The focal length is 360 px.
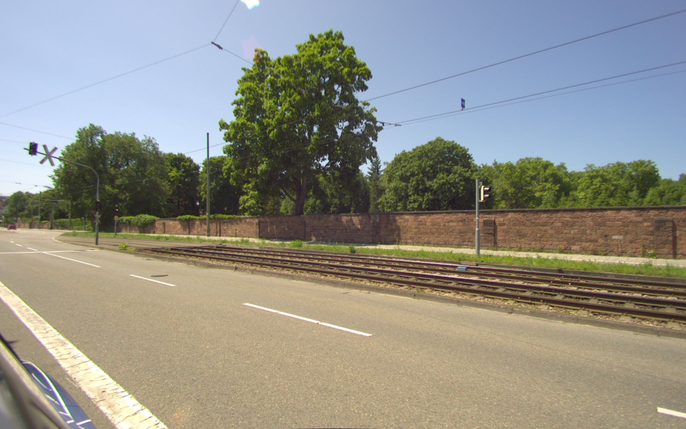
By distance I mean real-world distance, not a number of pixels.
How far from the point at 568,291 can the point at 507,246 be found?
31.4 feet

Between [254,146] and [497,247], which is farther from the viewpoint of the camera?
[254,146]

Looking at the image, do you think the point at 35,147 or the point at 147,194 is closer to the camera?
the point at 35,147

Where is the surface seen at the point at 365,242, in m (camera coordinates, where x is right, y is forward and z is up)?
(1.91, 24.53, -1.98)

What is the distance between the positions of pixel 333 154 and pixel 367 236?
887 centimetres

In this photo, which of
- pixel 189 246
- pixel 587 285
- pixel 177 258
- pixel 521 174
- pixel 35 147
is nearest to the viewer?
pixel 587 285

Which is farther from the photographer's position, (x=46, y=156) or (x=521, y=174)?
(x=521, y=174)

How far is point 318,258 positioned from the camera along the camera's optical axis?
59.1 feet

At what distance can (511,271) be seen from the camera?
12.6 m

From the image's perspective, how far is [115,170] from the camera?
61490mm

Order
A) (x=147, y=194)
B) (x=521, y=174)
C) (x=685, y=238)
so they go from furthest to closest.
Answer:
(x=521, y=174) → (x=147, y=194) → (x=685, y=238)

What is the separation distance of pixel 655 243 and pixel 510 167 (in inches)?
2528

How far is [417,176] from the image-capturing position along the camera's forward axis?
65891mm

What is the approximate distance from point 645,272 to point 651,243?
5.65 m

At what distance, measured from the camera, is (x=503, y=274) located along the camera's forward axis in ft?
40.0

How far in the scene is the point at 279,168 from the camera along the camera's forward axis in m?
25.0

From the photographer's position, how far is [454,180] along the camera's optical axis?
6058 centimetres

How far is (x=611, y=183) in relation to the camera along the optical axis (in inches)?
2575

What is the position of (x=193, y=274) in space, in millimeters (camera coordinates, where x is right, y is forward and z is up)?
(-4859, 12035, -2019)

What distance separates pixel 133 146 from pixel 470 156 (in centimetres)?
6185

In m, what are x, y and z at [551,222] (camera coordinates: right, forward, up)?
(10.26, 17.08, -0.43)

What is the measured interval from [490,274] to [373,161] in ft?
58.3

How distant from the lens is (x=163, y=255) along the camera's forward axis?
19616 mm
